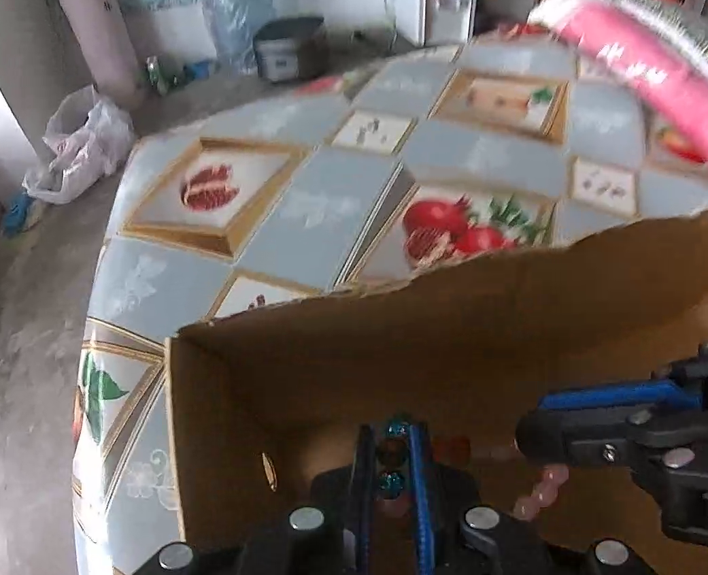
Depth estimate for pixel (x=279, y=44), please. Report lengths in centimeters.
122.8
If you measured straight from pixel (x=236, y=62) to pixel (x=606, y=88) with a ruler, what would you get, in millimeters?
1415
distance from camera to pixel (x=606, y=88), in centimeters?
39.4
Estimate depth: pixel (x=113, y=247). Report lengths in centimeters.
31.2
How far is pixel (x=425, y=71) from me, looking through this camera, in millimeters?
439
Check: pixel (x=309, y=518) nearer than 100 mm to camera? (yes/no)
yes
